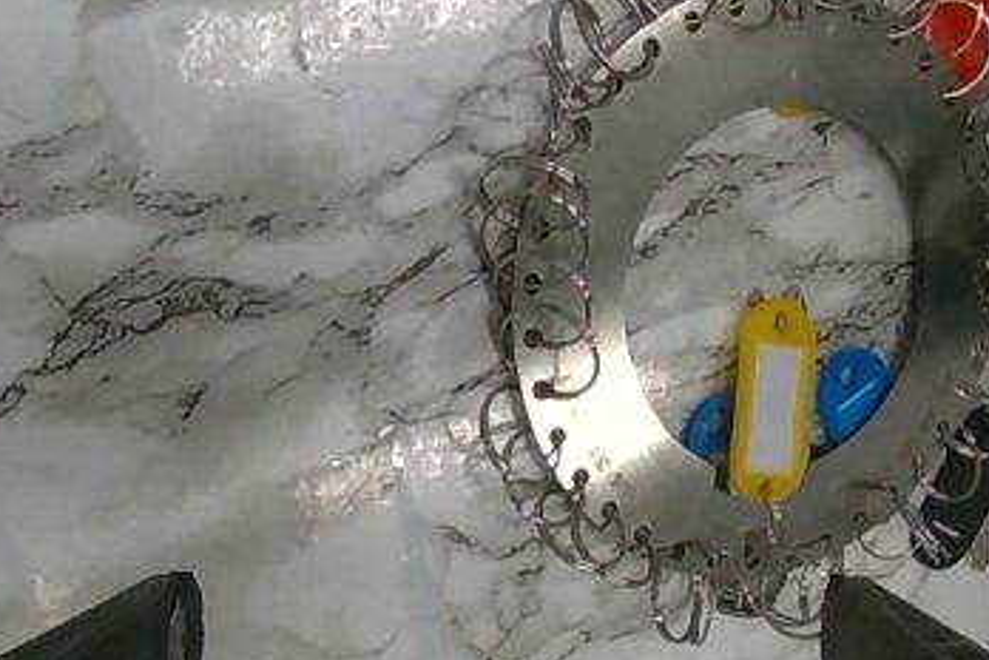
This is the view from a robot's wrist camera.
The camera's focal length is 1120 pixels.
Input: In the camera image, does the yellow tag at pixel x=777, y=374 fail to be on the gripper's right?
[A] no
[B] yes
Output: A
Input: If I draw an arrow from the gripper to the yellow tag at pixel x=777, y=374, does it point left or right?
[A] left
[B] right
Output: B
